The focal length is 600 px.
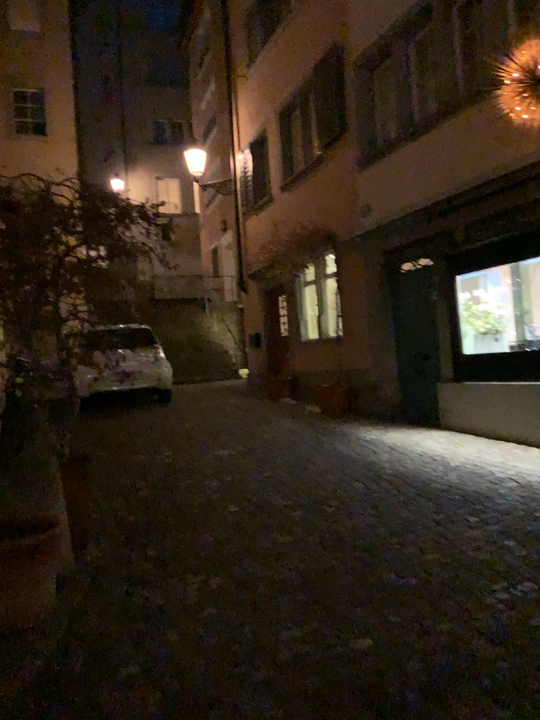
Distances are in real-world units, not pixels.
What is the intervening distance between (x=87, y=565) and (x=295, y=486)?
6.37 ft

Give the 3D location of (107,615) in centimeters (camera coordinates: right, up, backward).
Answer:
(-79, -129, -292)

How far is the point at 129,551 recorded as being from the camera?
382 centimetres

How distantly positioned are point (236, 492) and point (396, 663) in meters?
2.73

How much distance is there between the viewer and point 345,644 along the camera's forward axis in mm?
2508

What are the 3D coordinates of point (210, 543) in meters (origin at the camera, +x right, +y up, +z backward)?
(-0.38, -1.24, -3.88)

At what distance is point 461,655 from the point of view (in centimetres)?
237

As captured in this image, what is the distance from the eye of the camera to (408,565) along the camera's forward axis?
10.8 ft

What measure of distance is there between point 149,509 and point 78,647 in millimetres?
2098

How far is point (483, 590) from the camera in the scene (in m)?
2.88

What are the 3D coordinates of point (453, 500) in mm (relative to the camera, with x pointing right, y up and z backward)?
(1327, -1071, -4309)

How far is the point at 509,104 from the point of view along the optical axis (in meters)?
4.55

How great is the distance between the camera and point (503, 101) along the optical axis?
4.60 metres

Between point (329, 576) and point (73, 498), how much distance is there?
65.2 inches

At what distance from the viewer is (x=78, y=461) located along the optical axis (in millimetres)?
3822

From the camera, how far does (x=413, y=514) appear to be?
410cm
